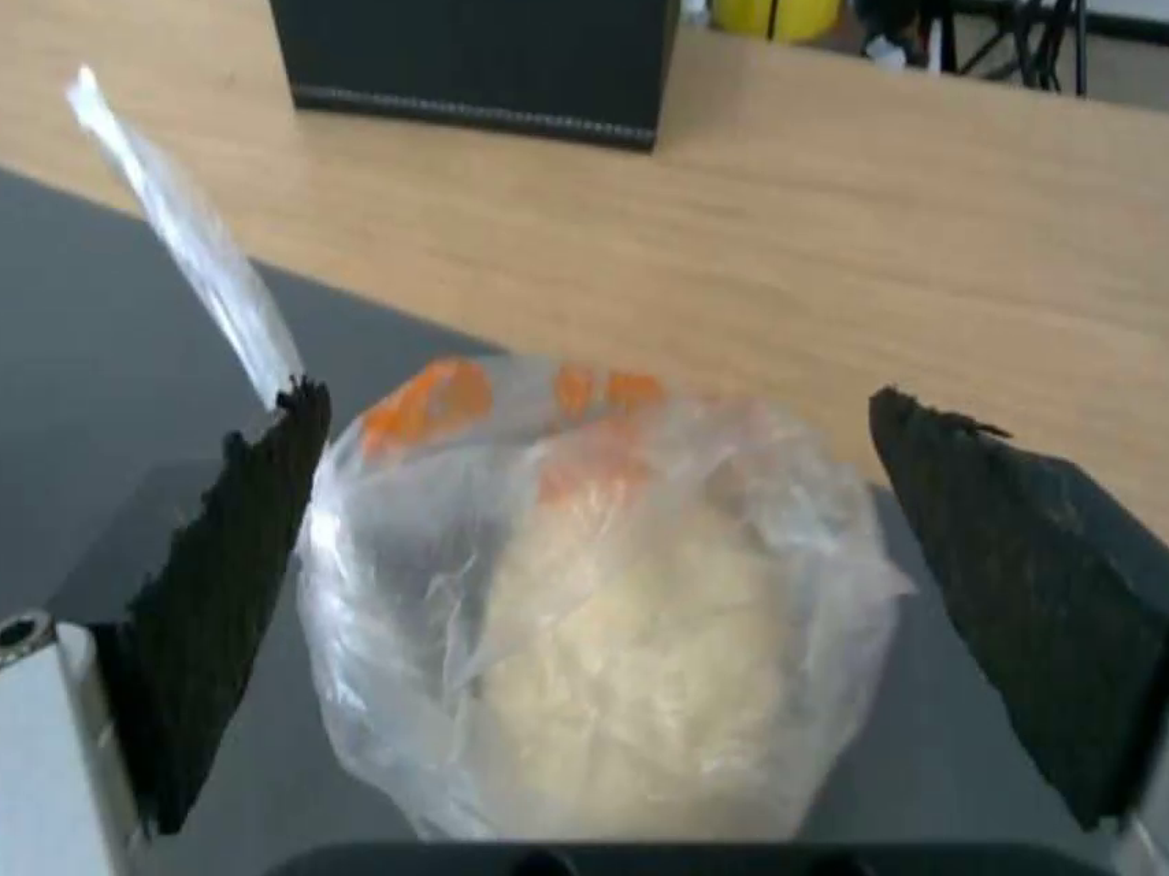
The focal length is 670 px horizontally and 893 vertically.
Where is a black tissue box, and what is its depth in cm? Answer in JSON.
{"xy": [515, 22], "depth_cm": 32.3}
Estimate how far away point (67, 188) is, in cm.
31.7
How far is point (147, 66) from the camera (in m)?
0.386
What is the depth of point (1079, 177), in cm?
31.2
